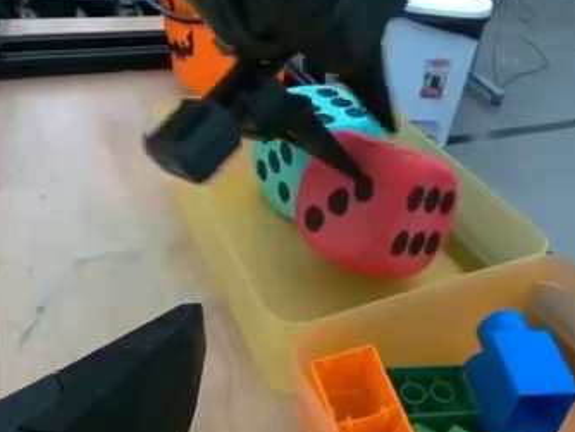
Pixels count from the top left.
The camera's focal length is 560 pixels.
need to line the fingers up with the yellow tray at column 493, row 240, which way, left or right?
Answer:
Looks like right.
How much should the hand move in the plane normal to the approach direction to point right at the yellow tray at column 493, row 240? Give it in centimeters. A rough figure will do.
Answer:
It's 8 cm to the right and 8 cm down.
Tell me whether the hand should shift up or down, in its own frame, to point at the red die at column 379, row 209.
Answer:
In gripper coordinates, the vertical direction toward the red die at column 379, row 209 is down.
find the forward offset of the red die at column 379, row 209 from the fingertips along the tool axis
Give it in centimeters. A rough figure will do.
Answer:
Looks like 22 cm.
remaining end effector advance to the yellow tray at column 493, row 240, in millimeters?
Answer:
The yellow tray at column 493, row 240: 260 mm.
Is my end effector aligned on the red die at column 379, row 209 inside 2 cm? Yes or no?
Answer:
no
